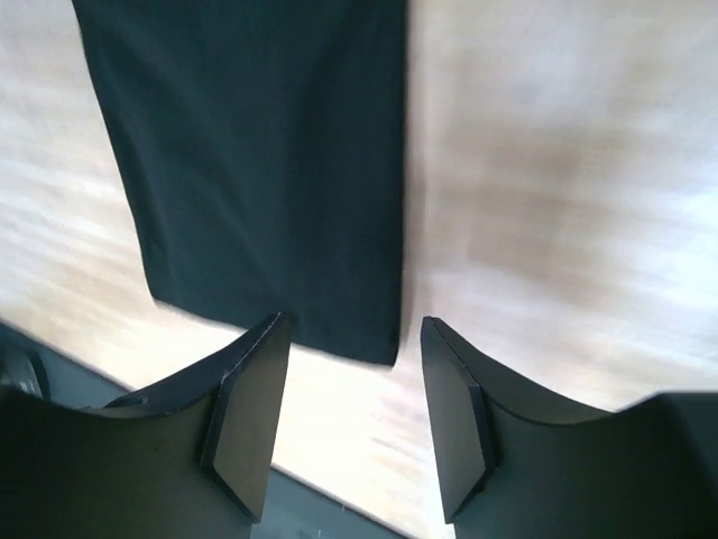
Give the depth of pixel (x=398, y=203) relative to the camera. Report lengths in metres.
0.177 m
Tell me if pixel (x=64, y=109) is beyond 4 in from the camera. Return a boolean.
True
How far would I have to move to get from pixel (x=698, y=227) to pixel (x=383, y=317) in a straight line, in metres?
0.121 m
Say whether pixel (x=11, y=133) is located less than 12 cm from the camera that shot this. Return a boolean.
False
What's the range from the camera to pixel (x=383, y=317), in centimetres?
20.1 cm
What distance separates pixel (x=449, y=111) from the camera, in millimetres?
156 mm
